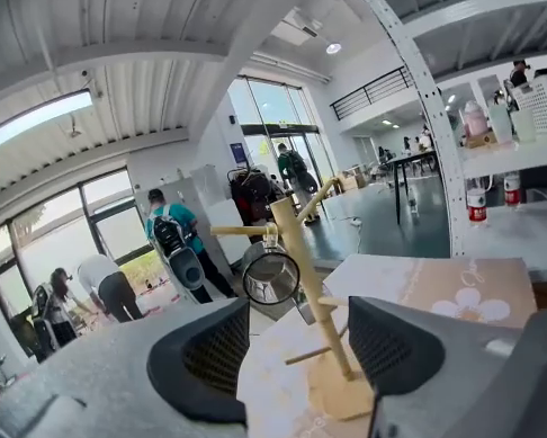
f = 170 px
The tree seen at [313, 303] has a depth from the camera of 0.18 m.
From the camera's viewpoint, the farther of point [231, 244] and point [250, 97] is point [250, 97].
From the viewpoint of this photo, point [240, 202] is 3.28 m away.
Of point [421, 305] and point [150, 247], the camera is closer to point [421, 305].
